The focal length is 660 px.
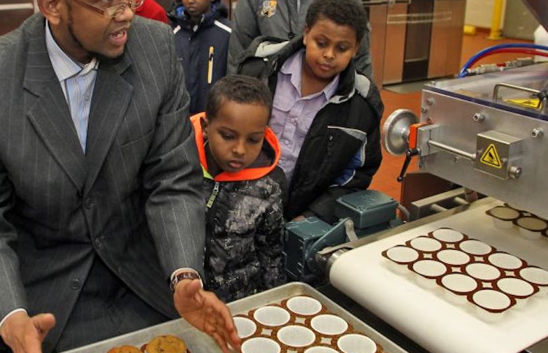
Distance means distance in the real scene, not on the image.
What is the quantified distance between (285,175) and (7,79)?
90 centimetres

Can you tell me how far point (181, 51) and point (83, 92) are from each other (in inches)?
84.0

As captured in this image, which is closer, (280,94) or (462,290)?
(462,290)

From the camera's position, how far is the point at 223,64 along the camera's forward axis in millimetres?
3576

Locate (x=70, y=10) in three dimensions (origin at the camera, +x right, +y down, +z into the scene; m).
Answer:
(-0.43, -0.35, 1.39)

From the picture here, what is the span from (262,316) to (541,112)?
75cm

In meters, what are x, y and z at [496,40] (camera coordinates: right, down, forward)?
(3.72, -2.28, 11.14)

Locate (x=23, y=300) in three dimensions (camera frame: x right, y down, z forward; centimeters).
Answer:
(-51, 25, 133)

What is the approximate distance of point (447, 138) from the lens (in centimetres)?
162

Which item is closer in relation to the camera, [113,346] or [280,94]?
[113,346]

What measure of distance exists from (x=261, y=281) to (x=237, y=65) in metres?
0.85

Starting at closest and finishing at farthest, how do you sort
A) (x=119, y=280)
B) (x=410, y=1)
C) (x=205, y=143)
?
1. (x=119, y=280)
2. (x=205, y=143)
3. (x=410, y=1)

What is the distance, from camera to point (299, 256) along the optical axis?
177cm

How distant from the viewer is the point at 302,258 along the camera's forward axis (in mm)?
1753

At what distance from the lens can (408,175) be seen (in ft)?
6.78

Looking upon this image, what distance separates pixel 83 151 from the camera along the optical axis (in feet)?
4.85

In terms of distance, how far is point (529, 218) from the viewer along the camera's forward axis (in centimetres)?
181

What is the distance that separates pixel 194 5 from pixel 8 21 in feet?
8.81

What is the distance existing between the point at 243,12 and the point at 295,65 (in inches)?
47.8

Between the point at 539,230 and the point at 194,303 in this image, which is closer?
the point at 194,303

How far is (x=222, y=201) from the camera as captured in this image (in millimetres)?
1896

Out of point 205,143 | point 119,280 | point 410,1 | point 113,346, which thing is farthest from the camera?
point 410,1

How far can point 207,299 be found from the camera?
4.21 ft
